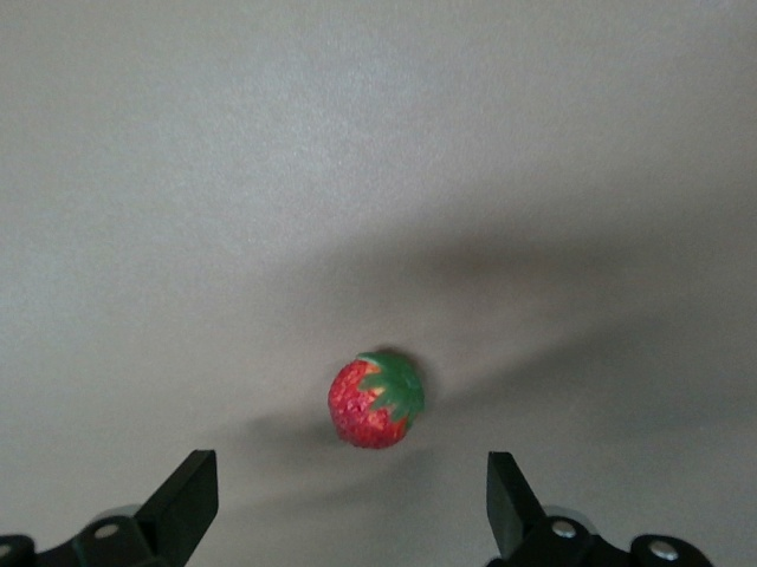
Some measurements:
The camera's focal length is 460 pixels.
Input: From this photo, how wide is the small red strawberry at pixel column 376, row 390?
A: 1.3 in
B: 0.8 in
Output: A
